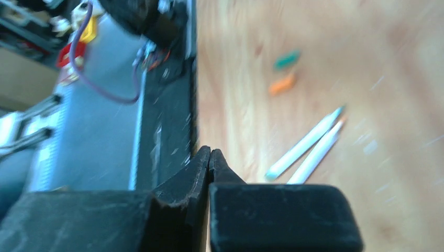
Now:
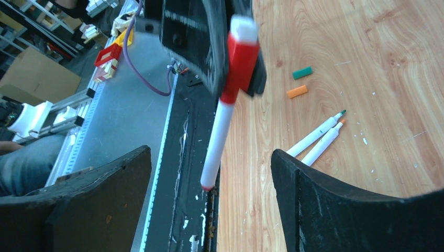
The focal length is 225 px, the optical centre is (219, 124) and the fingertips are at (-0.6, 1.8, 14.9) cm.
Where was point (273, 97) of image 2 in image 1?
[254, 96]
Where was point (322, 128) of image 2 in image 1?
[316, 132]
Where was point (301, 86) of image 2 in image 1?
[287, 78]
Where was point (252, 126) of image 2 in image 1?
[231, 131]
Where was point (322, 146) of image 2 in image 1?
[317, 156]
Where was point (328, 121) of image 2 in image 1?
[324, 120]
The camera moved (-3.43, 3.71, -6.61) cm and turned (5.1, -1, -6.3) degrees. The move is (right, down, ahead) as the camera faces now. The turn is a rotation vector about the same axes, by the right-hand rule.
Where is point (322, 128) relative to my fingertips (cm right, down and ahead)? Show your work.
Same point in image 1: (316, 132)
Lens distortion: small
Corrected for the turn = (316, 132) rotated by (-5.1, 1, 6.3) degrees = (319, 163)
Shift in y = 163 − 128 = 35 px
Pixels from centre = 163 − 124 = 39 px
Depth = (focal length × move down − pixels from centre × move ahead) / shift = (225 × 3.71 − 39 × (-6.61)) / 35 = (834.75 − (-257.79)) / 35 = 1092.54 / 35 = 31.2 cm
Right of the camera = (x − centre x) × depth / focal length = (322 − 219) × 31.2 / 225 = 14.3 cm
Down from the camera = (y − centre y) × depth / focal length = (128 − 124) × 31.2 / 225 = 0.6 cm
From the fingertips = (right, down, depth) − fingertips = (14.3, 0.6, 31.2) − (-0.6, 1.8, 14.9) = (14.9, -1.2, 16.3) cm
Is that point where the fingertips would close? no
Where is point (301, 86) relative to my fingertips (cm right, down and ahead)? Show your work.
Same point in image 1: (287, 78)
Lens distortion: small
Corrected for the turn = (287, 78) rotated by (-5.1, 1, 6.3) degrees = (294, 106)
Shift in y = 106 − 86 = 20 px
Pixels from centre = 106 − 124 = -18 px
Depth = (focal length × move down − pixels from centre × move ahead) / shift = (225 × 3.71 − (-18) × (-6.61)) / 20 = (834.75 − 118.98) / 20 = 715.77 / 20 = 35.8 cm
Right of the camera = (x − centre x) × depth / focal length = (301 − 219) × 35.8 / 225 = 13.0 cm
Down from the camera = (y − centre y) × depth / focal length = (86 − 124) × 35.8 / 225 = -6.0 cm
From the fingertips = (right, down, depth) − fingertips = (13.0, -6.0, 35.8) − (-0.6, 1.8, 14.9) = (13.6, -7.8, 20.9) cm
Is that point where the fingertips would close? no
